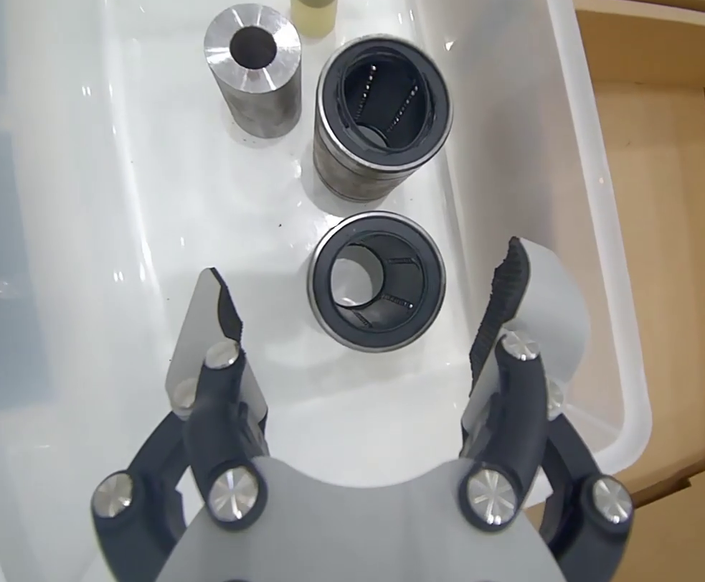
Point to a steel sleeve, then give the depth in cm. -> column 253, row 74, 13.3 cm
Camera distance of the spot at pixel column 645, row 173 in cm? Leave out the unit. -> 20.8
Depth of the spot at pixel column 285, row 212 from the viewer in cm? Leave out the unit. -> 19.1
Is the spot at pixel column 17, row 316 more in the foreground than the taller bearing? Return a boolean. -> false
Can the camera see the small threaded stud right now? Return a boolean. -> false
